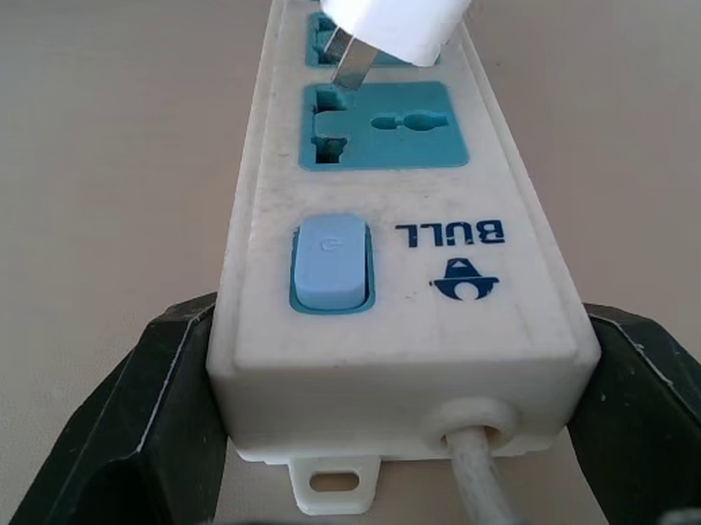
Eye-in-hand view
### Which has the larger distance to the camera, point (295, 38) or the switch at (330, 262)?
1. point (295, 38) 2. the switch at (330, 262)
1

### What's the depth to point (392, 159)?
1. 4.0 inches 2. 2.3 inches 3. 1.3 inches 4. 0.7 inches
1

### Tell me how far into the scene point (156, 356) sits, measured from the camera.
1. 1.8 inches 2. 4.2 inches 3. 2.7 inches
3

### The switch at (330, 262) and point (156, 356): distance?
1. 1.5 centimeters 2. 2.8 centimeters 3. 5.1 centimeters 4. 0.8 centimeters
2

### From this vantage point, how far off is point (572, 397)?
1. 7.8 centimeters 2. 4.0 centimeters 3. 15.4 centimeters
1

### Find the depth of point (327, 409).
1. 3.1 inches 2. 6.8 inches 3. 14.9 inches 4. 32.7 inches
1

